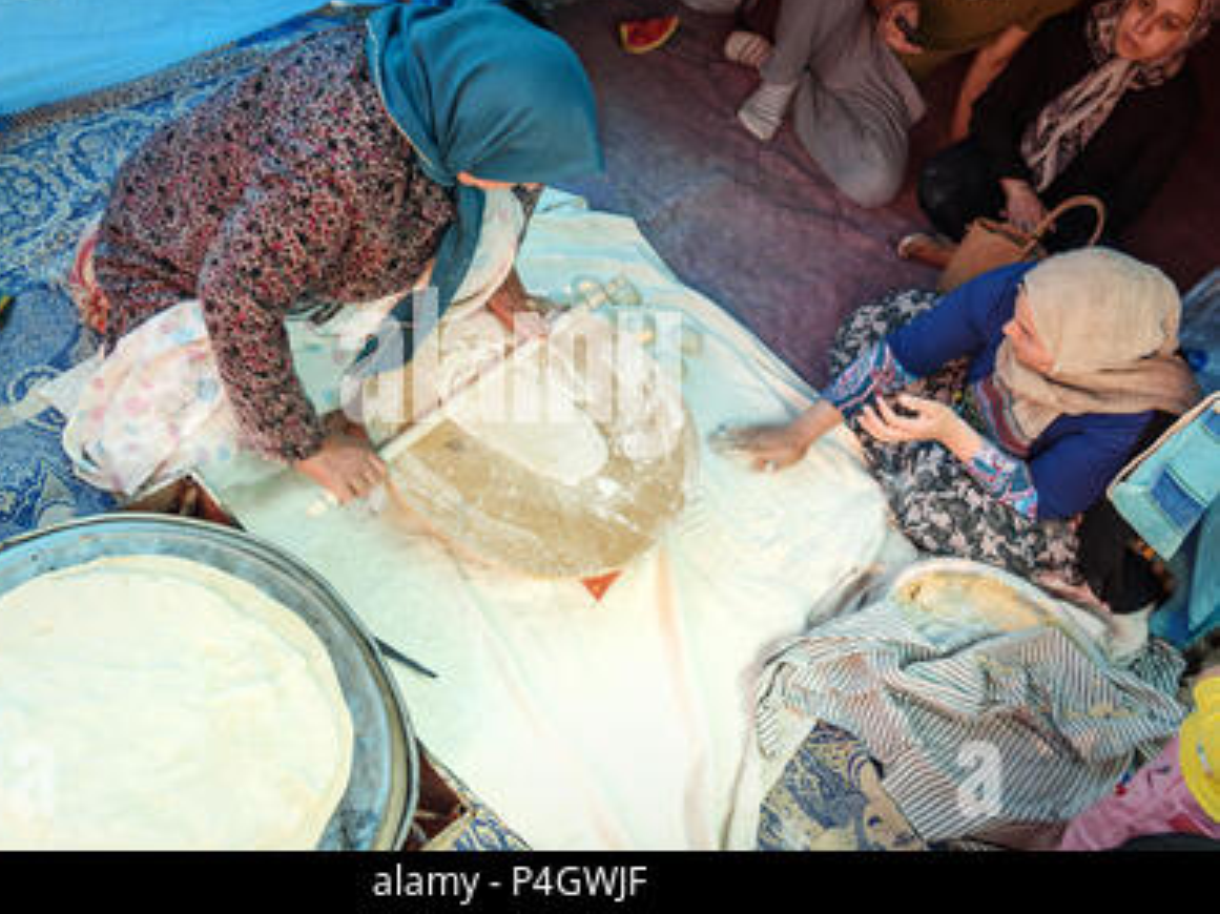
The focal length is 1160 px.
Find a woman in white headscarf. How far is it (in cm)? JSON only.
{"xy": [1000, 401], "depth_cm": 194.7}
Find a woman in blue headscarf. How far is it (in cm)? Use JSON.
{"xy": [342, 203], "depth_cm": 147.4}
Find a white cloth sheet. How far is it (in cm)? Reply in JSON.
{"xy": [650, 635], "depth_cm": 177.5}
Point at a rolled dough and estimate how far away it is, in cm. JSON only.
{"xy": [124, 717], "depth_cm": 112.4}
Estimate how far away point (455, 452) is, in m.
1.666
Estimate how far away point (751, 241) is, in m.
2.528
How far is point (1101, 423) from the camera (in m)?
1.795
